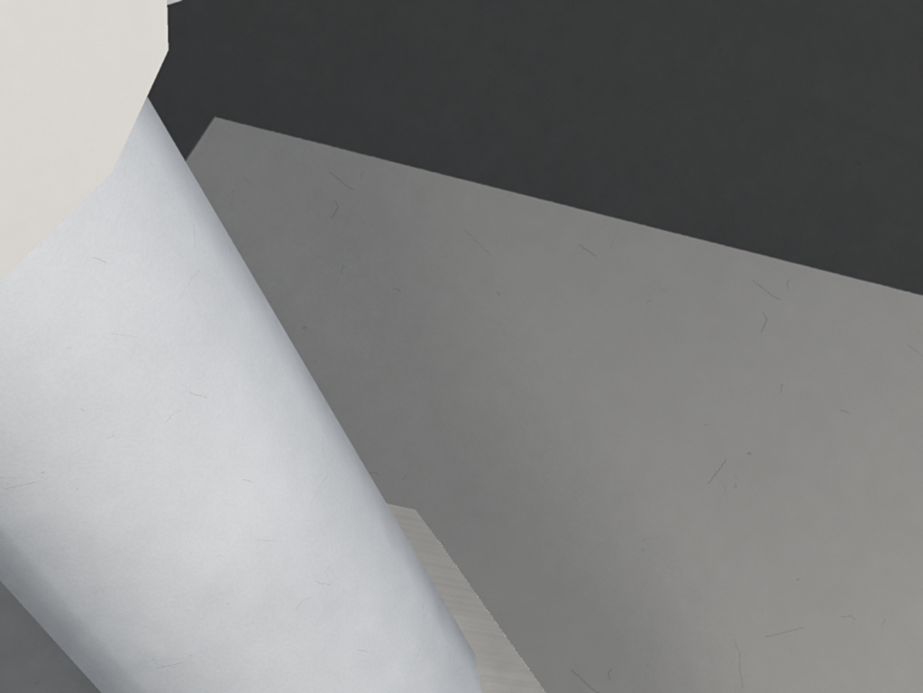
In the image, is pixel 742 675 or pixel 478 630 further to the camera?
pixel 742 675

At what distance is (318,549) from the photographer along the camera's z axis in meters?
0.531

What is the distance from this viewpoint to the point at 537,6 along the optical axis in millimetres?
1964

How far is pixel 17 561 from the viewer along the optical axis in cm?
49.7

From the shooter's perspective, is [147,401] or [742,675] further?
[742,675]

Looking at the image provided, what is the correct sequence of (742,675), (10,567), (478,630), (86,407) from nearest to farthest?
(86,407), (10,567), (478,630), (742,675)

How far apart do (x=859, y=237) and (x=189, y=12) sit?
23.84 inches

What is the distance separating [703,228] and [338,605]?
1.273 meters

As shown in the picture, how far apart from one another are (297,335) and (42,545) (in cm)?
49.0

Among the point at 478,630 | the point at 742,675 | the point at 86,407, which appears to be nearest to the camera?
the point at 86,407

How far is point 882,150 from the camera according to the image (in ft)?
5.978

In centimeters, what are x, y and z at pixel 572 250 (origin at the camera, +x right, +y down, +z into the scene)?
(4.6, -3.9, 98.4)

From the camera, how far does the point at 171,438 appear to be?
0.473 m

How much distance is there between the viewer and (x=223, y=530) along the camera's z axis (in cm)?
50.0

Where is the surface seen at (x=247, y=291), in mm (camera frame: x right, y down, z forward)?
(-44, -11, 497)

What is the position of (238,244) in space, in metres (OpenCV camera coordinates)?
(-0.093, -0.043, 1.009)

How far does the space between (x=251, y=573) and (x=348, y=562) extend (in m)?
0.037

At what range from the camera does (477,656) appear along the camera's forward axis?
0.657 m

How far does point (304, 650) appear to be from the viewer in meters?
0.544

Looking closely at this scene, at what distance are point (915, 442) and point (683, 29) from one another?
3.488ft

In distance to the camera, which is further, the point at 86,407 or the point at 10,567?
the point at 10,567

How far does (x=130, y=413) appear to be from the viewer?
0.460 meters

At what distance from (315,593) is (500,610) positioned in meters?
0.349
